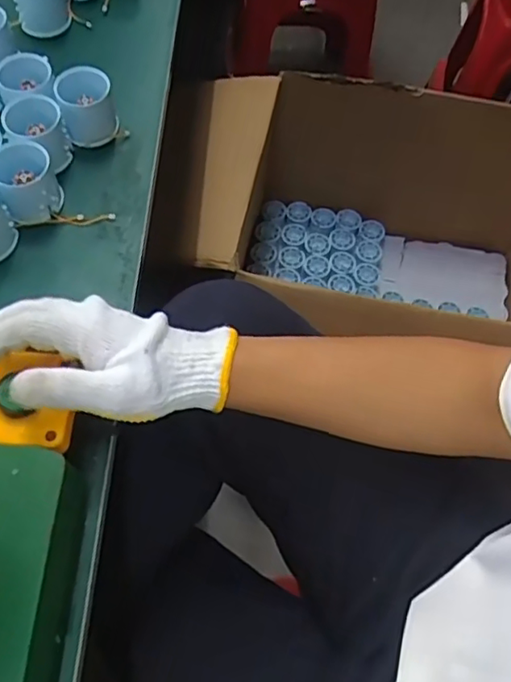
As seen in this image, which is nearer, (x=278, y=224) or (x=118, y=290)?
(x=118, y=290)

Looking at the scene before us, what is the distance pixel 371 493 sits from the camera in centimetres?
51.3

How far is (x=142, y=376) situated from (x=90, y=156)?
297mm

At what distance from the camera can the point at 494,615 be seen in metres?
0.40

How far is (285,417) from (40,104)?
0.36 metres

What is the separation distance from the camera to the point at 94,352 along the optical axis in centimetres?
38.8

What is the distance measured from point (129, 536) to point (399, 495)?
0.24 meters

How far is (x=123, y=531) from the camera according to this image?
539 mm

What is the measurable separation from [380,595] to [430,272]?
1.01 m

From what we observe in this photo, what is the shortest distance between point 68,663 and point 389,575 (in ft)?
0.88

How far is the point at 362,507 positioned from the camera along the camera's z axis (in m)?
0.52

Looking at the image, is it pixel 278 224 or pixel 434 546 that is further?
pixel 278 224

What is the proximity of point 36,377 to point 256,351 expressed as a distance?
158 mm

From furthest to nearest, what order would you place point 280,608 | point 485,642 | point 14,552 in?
point 280,608
point 485,642
point 14,552

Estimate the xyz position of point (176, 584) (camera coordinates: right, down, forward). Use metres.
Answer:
(-0.071, 0.217, 0.544)

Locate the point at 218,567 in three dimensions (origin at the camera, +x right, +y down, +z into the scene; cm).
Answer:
(-3.6, 21.7, 58.6)

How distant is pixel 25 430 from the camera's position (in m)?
0.39

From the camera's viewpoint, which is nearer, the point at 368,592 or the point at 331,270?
the point at 368,592

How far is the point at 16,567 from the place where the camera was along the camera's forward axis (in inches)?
13.81

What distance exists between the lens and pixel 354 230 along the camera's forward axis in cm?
137.5

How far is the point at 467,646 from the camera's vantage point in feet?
1.36

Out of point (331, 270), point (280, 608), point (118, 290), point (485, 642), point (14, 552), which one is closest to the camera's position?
point (14, 552)

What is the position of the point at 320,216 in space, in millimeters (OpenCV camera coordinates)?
(151, -291, 1390)
